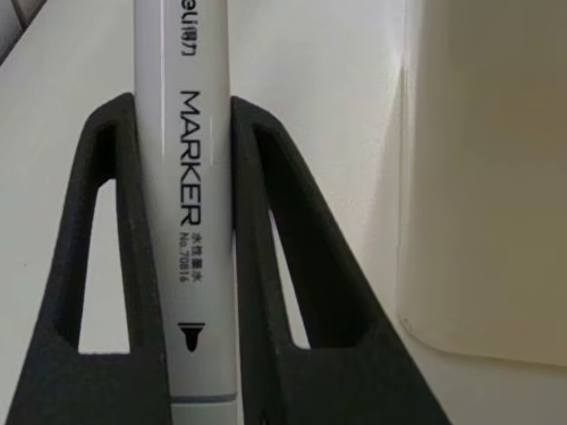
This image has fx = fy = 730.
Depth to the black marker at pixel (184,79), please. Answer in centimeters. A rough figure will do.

~11 centimeters

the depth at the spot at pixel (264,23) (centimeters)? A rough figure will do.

~26 centimeters

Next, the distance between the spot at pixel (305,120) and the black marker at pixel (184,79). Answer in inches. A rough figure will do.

~5 inches

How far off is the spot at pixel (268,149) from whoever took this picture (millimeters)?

~117 millimeters

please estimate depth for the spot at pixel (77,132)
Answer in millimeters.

~233 millimeters

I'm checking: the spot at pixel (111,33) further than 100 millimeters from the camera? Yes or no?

Yes

